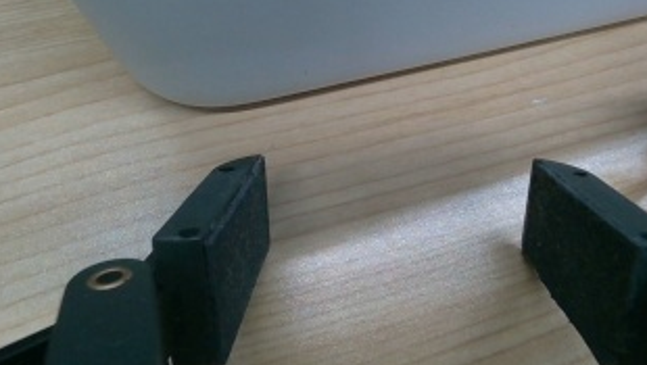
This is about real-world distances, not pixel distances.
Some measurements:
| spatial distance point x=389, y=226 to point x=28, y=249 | 3 in |
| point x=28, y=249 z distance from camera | 4 in |
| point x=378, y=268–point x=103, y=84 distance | 4 in |
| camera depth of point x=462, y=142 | 5 in |
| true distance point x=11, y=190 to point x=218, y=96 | 2 in |
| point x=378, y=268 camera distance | 4 in |
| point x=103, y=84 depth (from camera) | 5 in |
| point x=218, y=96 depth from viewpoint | 5 in |
